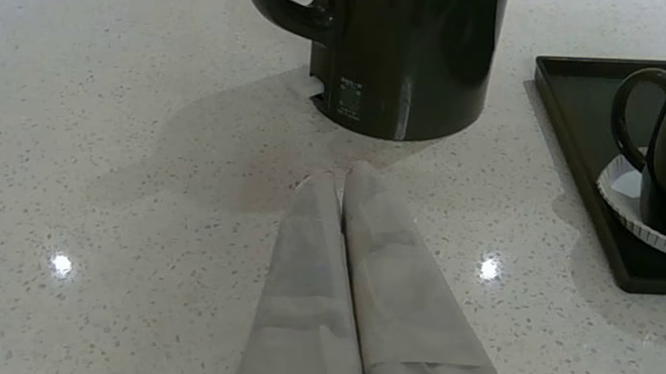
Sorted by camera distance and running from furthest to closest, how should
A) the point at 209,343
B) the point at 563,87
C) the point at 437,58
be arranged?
the point at 563,87, the point at 437,58, the point at 209,343

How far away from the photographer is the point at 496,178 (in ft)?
1.49

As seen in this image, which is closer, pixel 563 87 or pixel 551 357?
pixel 551 357

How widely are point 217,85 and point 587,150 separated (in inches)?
10.97

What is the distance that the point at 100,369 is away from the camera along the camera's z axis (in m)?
0.32

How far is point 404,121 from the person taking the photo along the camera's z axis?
46.8 cm

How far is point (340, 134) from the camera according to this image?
48.1 centimetres

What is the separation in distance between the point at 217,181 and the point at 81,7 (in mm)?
285

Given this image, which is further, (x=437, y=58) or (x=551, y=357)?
(x=437, y=58)

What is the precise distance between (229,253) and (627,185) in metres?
0.25

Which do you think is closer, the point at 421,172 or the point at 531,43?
the point at 421,172

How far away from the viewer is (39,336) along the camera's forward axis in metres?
0.33

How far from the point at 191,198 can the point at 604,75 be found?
0.36 metres

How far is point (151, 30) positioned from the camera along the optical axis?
577 millimetres

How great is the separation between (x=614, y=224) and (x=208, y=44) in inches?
13.80

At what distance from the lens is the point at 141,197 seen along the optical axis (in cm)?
41.2

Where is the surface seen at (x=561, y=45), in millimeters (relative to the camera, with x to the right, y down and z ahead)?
(198, -123, 599)

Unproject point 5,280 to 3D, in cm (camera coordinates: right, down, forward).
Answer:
(-18.6, 5.3, 35.2)

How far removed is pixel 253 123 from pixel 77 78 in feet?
0.50

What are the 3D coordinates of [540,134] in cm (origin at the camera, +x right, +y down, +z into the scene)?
(15.0, -3.8, 49.6)

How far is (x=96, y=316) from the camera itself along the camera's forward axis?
1.112 ft

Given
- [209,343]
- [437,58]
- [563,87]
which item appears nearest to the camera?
[209,343]

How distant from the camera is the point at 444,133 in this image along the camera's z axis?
1.583ft
